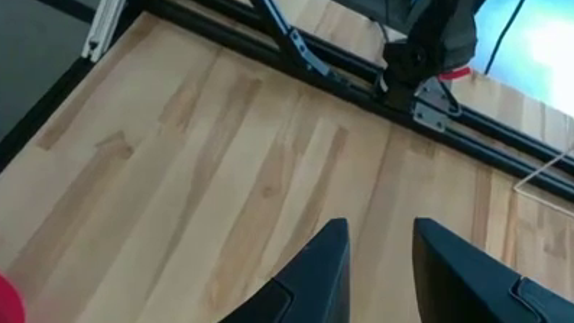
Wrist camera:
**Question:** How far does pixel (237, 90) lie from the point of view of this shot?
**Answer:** I'd estimate 631 mm.

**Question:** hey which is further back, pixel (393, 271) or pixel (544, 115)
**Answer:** Pixel (544, 115) is deeper.

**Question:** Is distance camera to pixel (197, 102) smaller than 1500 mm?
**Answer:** yes

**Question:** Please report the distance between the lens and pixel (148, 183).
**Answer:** The depth is 535 mm.

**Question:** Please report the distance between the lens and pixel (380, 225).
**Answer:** Pixel (380, 225) sits about 571 mm away.

